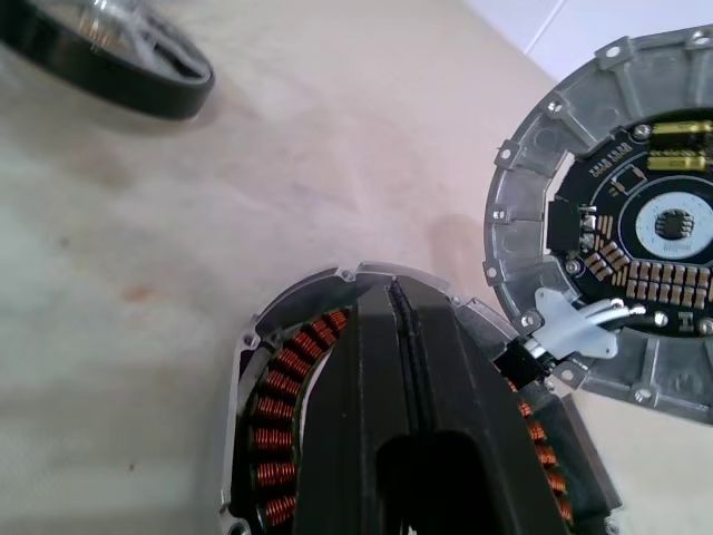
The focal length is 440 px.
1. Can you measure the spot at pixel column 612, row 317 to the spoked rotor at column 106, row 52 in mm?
162 millimetres.
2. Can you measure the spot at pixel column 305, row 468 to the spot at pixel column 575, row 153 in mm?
101 millimetres.
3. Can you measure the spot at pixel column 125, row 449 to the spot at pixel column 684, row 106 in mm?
144 millimetres.
